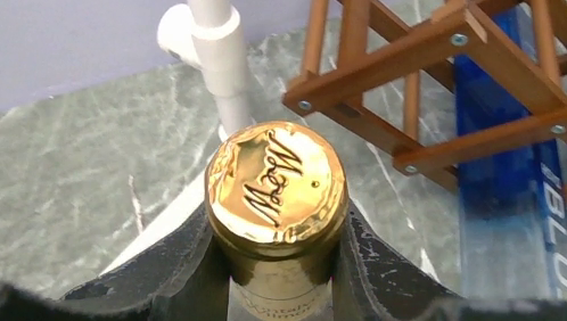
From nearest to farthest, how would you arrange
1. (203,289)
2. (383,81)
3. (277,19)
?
(203,289), (383,81), (277,19)

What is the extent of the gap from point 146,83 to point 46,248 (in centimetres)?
18.5

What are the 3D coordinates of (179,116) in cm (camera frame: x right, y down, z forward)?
(-10.2, -4.4, 49.1)

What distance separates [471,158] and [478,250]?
63 mm

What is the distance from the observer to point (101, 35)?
472 mm

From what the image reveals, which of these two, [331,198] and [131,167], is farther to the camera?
[131,167]

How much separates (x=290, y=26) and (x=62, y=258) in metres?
0.321

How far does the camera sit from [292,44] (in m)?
0.528

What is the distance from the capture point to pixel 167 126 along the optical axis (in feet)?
1.596

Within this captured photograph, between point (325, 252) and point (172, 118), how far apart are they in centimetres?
41.5

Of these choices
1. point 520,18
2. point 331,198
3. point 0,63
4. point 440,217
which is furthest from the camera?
point 0,63

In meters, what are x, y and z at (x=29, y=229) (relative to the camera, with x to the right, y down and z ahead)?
(-0.223, 0.060, 0.444)

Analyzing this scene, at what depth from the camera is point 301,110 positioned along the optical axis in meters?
0.309

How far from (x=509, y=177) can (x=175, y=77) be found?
33.7 centimetres

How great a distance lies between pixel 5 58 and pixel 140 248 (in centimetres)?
22.5

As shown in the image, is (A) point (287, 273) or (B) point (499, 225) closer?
(A) point (287, 273)

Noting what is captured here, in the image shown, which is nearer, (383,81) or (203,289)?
(203,289)

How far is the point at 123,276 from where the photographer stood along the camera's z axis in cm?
9.0

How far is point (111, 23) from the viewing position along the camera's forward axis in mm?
464

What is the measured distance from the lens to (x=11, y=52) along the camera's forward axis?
1.501 feet

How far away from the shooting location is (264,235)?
0.344ft

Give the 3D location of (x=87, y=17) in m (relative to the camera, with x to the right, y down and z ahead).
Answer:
(-0.178, -0.130, 0.451)

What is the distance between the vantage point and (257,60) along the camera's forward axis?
1.702ft
